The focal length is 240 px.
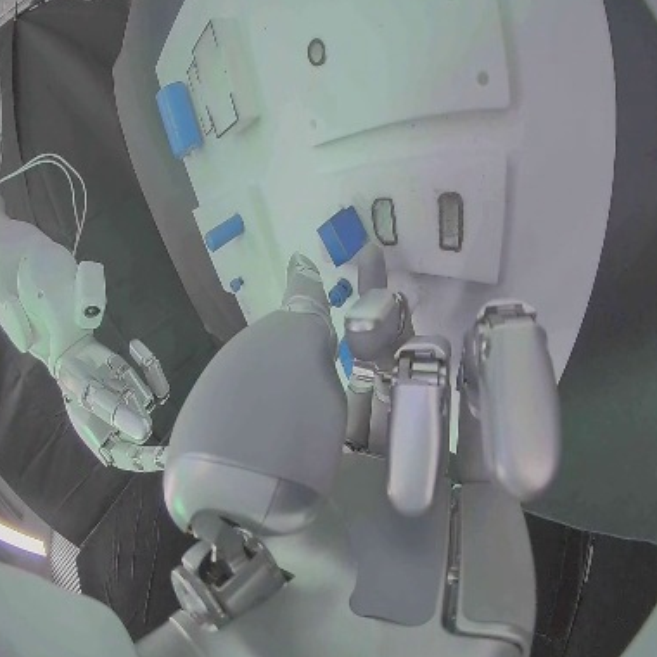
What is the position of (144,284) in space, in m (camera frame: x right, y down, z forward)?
(-0.719, -0.130, 0.748)

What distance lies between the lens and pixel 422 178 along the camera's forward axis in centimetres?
9.8

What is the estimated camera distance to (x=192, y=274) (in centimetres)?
40.3

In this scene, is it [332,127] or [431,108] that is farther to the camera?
[332,127]

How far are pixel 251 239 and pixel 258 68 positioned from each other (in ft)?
0.381

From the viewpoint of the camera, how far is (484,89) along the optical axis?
6.0 cm

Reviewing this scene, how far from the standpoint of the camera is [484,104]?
0.063 m

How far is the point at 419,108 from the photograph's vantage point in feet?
0.261

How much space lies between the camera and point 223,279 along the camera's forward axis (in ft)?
0.929

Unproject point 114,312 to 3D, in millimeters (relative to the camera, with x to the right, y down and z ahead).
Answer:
(-804, -39, 671)

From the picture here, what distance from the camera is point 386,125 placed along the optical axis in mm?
93

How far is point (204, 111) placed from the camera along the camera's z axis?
16.0cm

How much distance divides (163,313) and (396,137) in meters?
1.039

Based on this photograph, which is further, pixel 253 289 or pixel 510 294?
pixel 253 289

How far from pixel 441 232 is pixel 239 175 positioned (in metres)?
0.171

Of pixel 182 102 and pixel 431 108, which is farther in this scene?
pixel 182 102

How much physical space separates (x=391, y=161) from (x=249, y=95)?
0.112 metres

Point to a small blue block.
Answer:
(341, 232)
